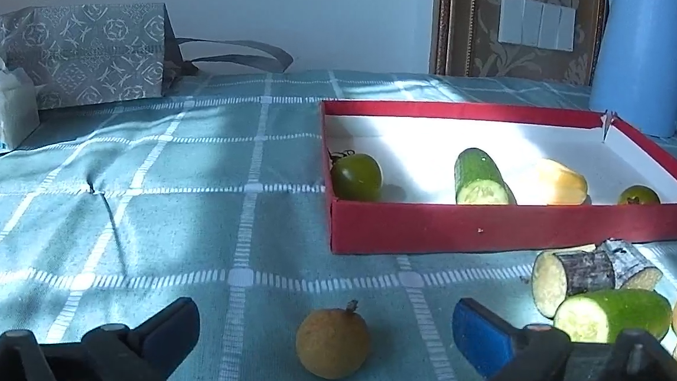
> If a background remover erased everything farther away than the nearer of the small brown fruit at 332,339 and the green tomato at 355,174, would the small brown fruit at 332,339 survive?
yes
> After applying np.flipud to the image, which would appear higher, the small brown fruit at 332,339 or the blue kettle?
the small brown fruit
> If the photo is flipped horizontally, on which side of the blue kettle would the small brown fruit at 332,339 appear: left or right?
right
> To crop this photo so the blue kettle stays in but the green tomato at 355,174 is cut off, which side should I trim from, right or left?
left
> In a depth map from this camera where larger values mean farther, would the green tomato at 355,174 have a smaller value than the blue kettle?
yes
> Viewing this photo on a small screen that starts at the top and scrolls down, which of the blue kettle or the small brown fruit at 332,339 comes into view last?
the small brown fruit
